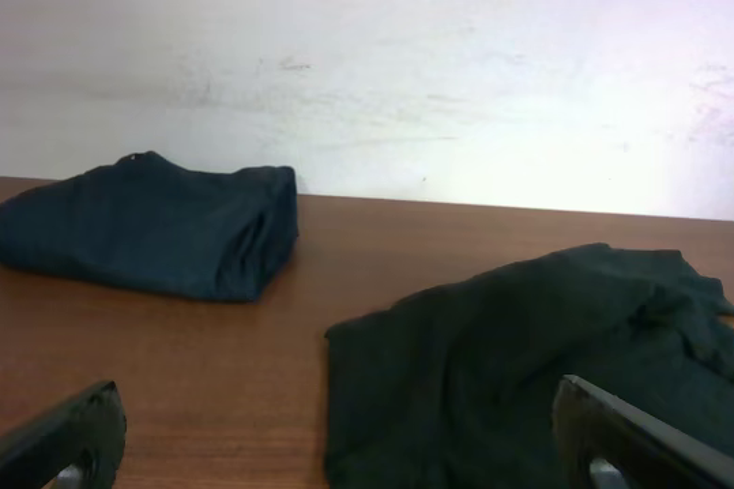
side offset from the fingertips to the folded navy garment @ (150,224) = left by 18.5 centimeters
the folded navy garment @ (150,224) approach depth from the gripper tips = 31.9 centimeters
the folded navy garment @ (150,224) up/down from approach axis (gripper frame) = down by 9.5 centimeters
